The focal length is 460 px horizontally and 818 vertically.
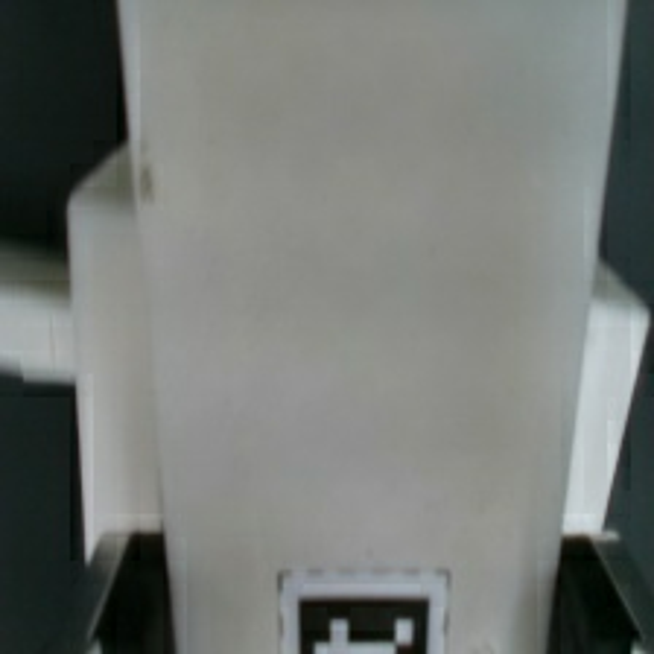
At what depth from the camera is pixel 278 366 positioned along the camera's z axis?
0.067 meters

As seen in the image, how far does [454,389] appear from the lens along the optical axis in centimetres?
6.8

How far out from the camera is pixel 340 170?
63 mm

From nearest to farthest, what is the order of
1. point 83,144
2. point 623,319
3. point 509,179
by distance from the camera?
point 509,179 < point 623,319 < point 83,144

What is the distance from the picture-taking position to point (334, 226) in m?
0.064

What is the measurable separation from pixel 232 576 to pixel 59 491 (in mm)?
230

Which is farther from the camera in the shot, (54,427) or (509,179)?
(54,427)

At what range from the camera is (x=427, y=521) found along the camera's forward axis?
0.236ft

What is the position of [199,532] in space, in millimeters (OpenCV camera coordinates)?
(-21, 18, 72)

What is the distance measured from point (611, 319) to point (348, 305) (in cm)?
6.6

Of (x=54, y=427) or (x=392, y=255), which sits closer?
(x=392, y=255)

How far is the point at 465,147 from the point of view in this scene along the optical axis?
62 millimetres

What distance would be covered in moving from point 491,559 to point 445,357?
2.1cm

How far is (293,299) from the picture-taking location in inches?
2.58

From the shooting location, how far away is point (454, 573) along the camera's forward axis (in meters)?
0.074

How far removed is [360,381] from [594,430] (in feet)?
0.216

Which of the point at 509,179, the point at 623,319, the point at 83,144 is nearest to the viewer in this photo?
the point at 509,179

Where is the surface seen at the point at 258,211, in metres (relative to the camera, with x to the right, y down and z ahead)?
(-0.010, -0.009, 0.063)

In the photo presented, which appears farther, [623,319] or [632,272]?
[632,272]

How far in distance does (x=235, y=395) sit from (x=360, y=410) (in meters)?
0.019

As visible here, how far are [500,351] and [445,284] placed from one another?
10 millimetres

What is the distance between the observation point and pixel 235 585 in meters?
0.074

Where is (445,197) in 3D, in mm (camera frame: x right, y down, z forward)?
(16, -10, 63)
